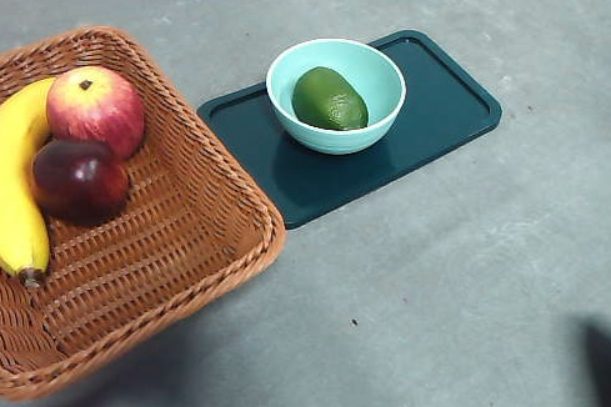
The left-right offset of the dark maroon fruit seen at (80, 180) with respect to the end effector is 21.7 cm left.
The gripper's remaining advance to be level with the red-orange fruit seen at (95, 111) is 31.8 cm.
I need to move sideways to line up with the wicker basket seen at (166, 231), and the move is 17.4 cm left.
The remaining forward travel before the fingers are even with the banana is 27.2 cm.
The side offset from the fingertips to the pale green bowl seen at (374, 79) works out to 1.4 cm left.
